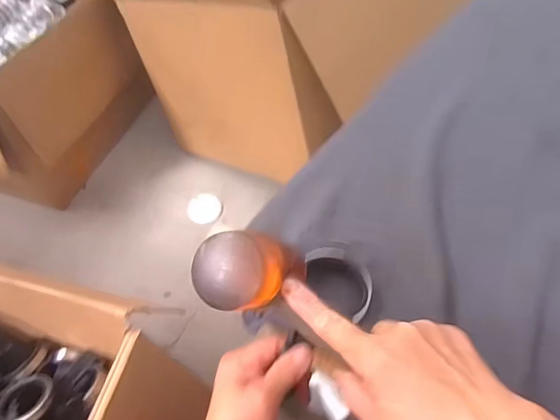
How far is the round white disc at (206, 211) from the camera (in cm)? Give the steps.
Opposite edges: (186, 209), (222, 209)
Physical span ≈ 8.6 cm
Span in pixels = 222 − 186 = 36 px
Focal length ≈ 450 px
Distance from the camera = focal length × physical span ÷ span in pixels = 450 × 8.6 ÷ 36 = 107.5 cm
